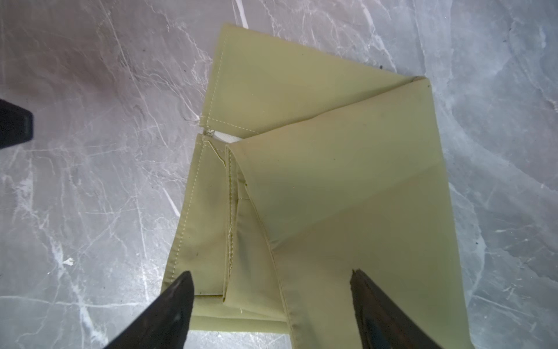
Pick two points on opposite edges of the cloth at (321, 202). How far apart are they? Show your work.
Physical size ≈ 23.6 cm
Edge pixels: (189, 172), (455, 233)
Size in the image = √((455 - 189)² + (233 - 172)²) = 273 px
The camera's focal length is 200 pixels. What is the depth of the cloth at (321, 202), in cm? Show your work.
Depth = focal length · physical size / size in the image = 200 · 23.6 / 273 = 17.3 cm
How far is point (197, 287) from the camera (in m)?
0.165
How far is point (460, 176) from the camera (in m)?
0.195
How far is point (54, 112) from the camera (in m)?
0.173
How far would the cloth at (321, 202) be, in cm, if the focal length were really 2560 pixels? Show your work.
Depth = focal length · physical size / size in the image = 2560 · 23.6 / 273 = 221.3 cm
